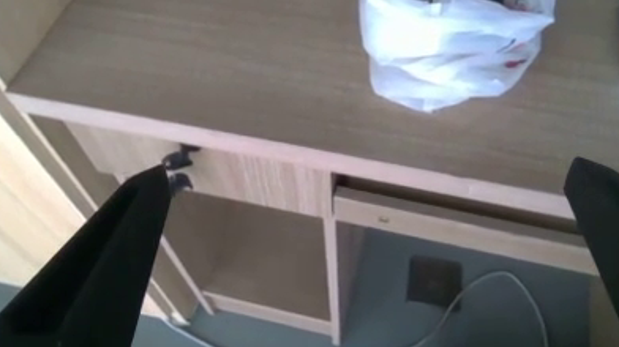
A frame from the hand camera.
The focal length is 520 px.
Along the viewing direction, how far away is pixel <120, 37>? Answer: approx. 19.8 inches
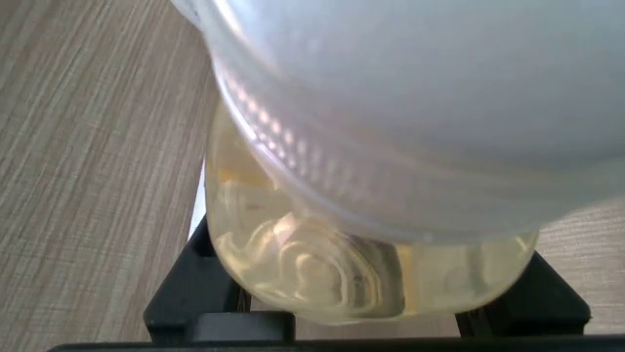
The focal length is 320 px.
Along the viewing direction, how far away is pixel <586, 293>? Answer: approx. 9.0 inches
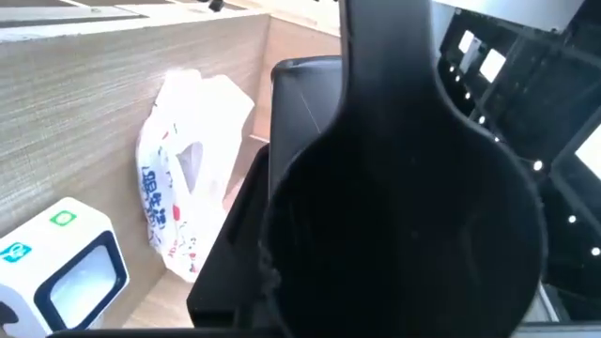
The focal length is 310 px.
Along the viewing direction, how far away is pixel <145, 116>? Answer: approx. 15.6 inches
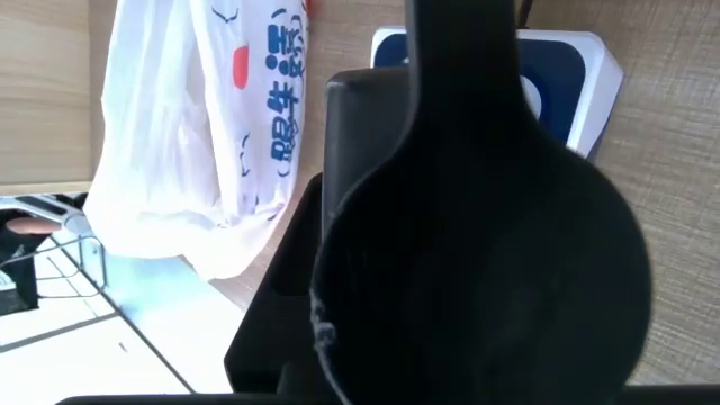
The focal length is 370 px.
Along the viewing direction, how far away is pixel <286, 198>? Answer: approx. 11.7 inches
